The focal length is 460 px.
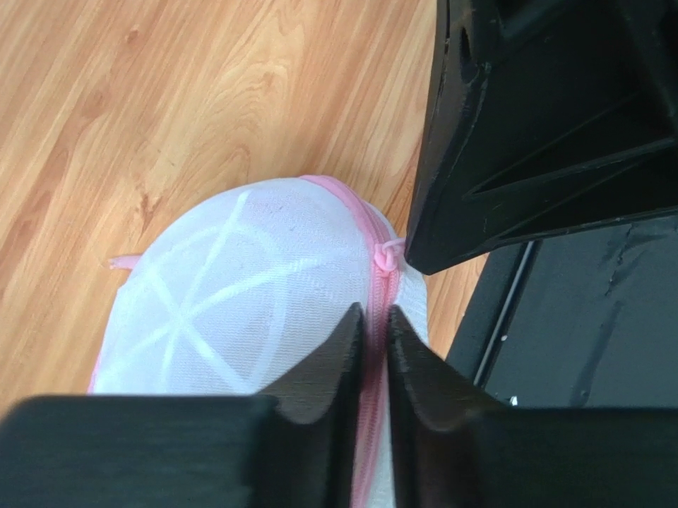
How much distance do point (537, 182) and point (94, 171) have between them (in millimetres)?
273

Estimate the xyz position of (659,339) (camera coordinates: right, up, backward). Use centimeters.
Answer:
(19.6, -5.2, -26.3)

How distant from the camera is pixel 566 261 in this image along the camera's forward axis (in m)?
0.272

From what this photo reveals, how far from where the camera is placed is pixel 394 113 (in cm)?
28.7

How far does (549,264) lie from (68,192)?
29.8cm

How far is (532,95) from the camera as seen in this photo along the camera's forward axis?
0.281 feet

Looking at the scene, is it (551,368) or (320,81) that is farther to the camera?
(320,81)

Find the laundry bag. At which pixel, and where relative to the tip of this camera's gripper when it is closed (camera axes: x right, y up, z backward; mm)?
[236, 307], offset (-48, 1, -19)

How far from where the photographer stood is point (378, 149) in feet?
0.937

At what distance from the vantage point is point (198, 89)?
0.965 feet

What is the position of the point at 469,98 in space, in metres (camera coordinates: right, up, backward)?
(0.024, 0.028, -0.082)

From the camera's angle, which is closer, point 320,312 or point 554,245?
point 320,312

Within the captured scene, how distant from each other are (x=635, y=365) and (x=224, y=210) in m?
0.252

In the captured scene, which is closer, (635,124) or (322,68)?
(635,124)

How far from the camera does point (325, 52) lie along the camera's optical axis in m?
0.293

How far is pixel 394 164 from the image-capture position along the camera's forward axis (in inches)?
11.19

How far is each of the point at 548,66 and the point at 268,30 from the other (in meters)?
0.255

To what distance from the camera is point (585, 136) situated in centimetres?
9.4
